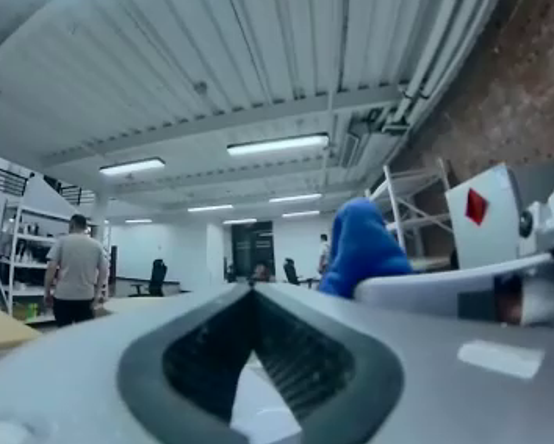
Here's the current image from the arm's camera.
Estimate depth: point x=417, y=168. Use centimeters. 272.2 cm
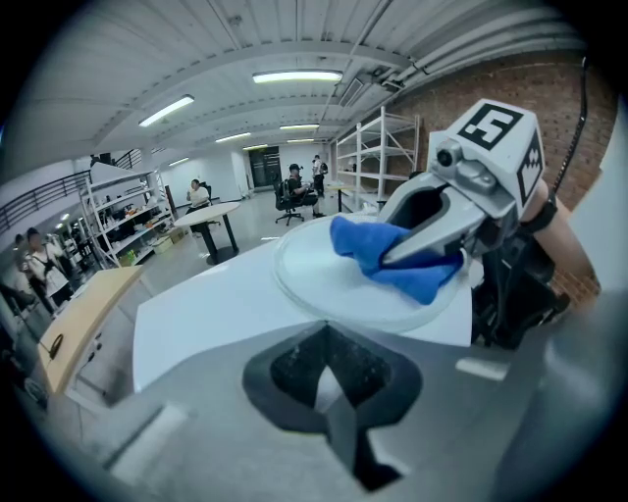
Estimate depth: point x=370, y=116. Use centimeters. 272.7 cm
